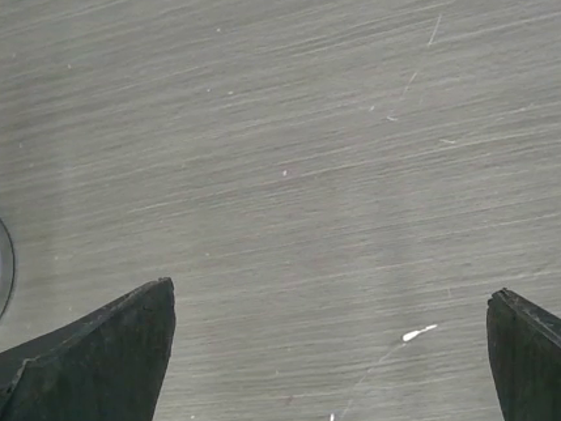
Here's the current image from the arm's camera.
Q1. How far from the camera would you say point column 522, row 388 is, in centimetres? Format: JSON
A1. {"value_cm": 11.5}

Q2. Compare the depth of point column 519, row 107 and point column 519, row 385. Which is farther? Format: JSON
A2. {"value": "point column 519, row 107"}

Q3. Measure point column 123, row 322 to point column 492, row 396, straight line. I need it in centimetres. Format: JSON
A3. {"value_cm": 32.8}

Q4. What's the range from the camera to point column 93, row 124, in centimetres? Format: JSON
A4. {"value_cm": 54.2}

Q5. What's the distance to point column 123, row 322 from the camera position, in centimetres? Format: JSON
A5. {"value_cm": 12.0}

